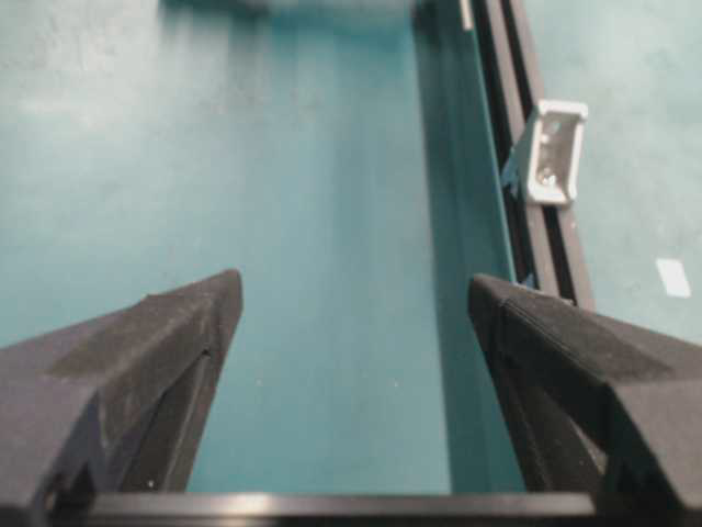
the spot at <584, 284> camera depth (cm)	24.7
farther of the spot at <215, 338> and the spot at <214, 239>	spot at <214, 239>
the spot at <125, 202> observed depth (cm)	28.8
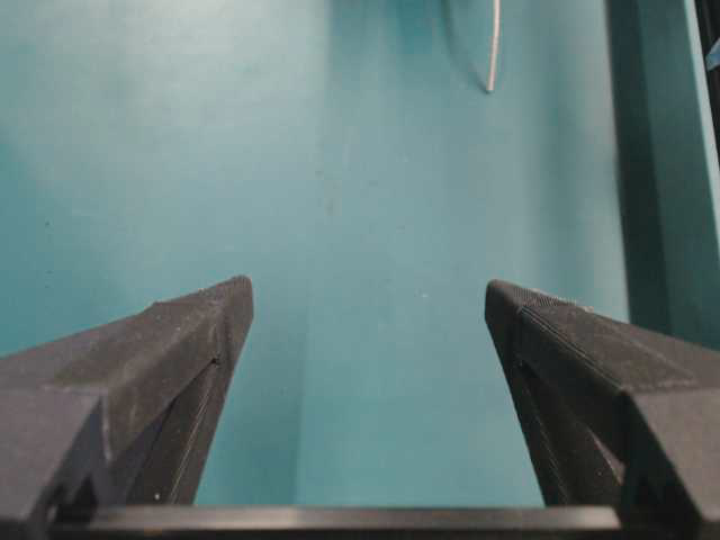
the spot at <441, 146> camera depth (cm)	25.8
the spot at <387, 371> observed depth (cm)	22.6
